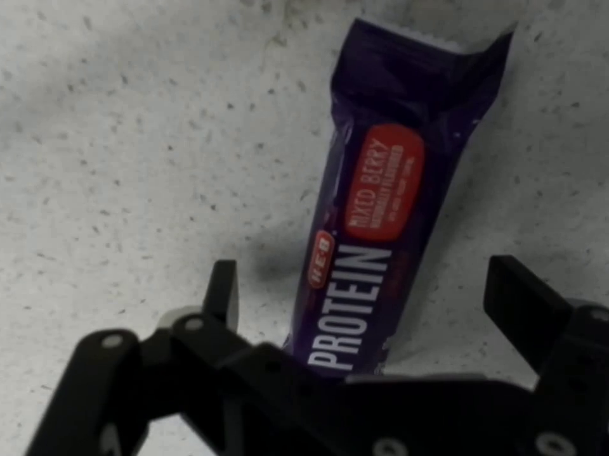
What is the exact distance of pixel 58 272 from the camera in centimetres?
16.1

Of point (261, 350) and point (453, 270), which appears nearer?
point (261, 350)

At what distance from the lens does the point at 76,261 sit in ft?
0.521

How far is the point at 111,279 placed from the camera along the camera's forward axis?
6.47 inches

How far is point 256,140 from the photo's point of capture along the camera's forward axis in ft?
0.466

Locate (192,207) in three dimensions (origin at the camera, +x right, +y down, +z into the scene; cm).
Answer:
(-3.7, -0.7, 15.2)

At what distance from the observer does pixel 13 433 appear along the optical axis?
20.5cm

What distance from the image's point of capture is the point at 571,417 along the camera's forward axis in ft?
0.255

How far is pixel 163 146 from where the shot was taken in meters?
0.140

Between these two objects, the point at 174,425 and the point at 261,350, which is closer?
the point at 261,350

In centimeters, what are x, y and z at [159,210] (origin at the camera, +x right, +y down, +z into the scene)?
(-4.8, -0.6, 15.1)

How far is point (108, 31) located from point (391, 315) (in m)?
0.125

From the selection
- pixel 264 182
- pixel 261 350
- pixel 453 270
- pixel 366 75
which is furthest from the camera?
pixel 453 270

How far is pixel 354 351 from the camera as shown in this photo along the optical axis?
17.2 cm

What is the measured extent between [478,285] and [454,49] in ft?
0.318

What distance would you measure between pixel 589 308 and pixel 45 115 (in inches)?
6.13

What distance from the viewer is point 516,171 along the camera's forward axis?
0.158 metres

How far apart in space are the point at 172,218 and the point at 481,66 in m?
0.102

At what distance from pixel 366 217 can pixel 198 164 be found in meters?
0.055

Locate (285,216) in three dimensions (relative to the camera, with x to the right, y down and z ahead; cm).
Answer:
(-0.7, -0.4, 15.8)

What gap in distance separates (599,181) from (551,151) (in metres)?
0.023

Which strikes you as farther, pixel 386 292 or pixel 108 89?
pixel 386 292

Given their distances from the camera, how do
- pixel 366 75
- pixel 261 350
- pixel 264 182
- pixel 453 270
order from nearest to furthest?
pixel 261 350, pixel 366 75, pixel 264 182, pixel 453 270
